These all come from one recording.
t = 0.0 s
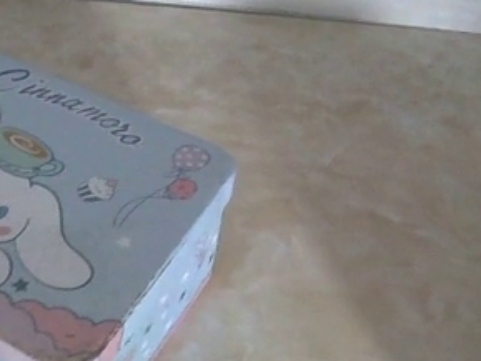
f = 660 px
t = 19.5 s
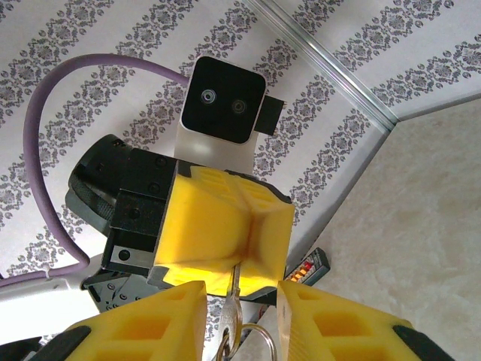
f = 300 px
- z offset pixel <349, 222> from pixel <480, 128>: 146 millimetres.
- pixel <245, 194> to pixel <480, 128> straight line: 553 millimetres.
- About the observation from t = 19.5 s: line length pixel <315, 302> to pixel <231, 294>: 37 millimetres.
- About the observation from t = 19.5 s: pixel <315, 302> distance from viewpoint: 75 millimetres.
